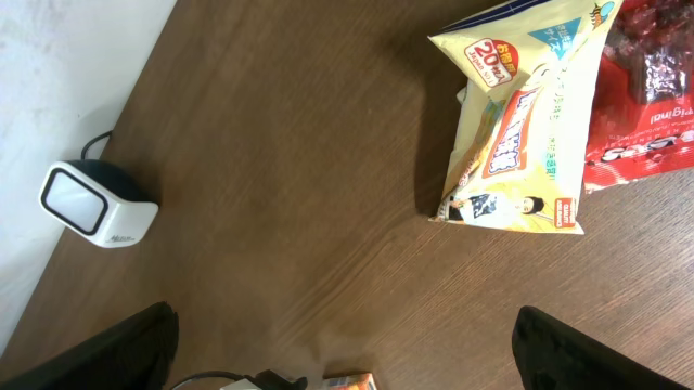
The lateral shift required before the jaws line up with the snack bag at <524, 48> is 123 millimetres right.
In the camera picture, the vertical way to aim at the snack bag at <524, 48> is up.
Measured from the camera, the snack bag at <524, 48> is 240 millimetres away.
